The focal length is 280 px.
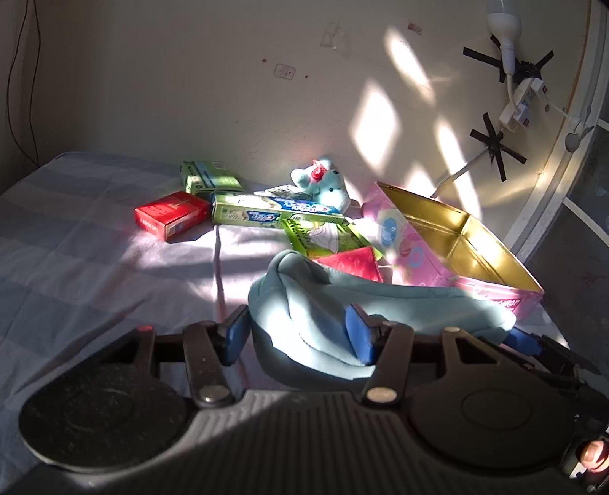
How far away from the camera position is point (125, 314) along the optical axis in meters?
0.213

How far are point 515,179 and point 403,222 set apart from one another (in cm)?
48.0

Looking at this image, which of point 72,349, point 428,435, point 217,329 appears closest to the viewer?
point 428,435

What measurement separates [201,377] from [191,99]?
481mm

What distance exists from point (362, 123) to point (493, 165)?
1.193ft

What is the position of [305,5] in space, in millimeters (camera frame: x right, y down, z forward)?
(14, -391, 340)

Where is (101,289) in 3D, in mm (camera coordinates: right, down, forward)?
(-186, 42, 221)

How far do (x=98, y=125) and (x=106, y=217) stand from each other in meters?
0.257

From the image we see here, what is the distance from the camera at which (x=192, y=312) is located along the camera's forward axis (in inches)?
9.51

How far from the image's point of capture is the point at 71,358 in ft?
0.519

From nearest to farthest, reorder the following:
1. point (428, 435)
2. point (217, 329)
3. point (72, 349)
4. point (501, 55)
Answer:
point (428, 435)
point (217, 329)
point (72, 349)
point (501, 55)

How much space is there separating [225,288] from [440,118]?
51.1 cm

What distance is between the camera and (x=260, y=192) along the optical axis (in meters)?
0.476

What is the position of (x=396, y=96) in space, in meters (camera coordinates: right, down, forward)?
(0.185, -0.275, 0.450)

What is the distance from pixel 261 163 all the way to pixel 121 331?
0.393 metres

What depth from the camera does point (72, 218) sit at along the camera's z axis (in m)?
0.277

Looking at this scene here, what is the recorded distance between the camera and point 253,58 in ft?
1.288

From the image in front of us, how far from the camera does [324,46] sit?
38.9cm

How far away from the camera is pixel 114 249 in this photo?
10.50 inches

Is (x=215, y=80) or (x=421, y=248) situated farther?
(x=215, y=80)

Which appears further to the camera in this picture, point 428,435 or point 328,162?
point 328,162

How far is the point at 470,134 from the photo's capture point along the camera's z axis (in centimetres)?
50.1

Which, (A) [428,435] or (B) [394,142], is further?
(B) [394,142]
